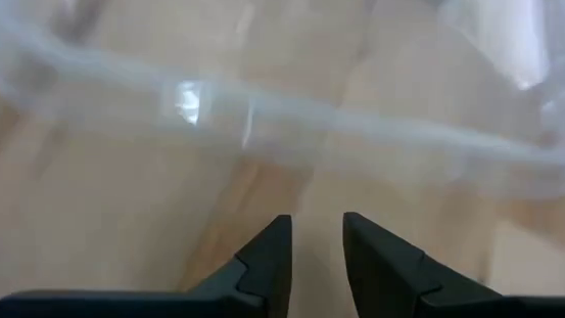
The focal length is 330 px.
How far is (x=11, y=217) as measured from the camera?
0.098 meters

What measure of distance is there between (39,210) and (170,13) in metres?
0.084

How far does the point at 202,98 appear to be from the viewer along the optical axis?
0.125 metres

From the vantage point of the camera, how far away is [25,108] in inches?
4.18

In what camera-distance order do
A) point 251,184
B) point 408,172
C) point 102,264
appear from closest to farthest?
point 102,264 → point 251,184 → point 408,172

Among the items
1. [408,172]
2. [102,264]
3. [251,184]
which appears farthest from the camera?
[408,172]

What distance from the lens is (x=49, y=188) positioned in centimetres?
10.3

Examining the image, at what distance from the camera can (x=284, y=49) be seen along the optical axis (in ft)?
0.463

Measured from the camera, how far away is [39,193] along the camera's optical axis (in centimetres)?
10.2

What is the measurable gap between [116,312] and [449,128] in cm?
16.0

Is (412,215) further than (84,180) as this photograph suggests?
Yes

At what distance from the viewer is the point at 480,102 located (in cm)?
16.7

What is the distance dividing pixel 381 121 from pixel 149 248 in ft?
0.350

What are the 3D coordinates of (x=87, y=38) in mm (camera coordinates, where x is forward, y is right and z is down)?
(117, -69, -42)

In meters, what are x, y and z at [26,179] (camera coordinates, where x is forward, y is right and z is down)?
(0.102, -0.079, 0.006)

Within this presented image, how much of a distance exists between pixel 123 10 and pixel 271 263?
110 millimetres

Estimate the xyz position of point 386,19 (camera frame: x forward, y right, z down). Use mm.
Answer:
(162, 51, -67)

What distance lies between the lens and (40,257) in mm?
98

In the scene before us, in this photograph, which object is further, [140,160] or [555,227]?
[555,227]

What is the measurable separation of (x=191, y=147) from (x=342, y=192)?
0.061 m

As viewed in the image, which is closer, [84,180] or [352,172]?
[84,180]

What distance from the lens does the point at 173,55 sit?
0.126 metres
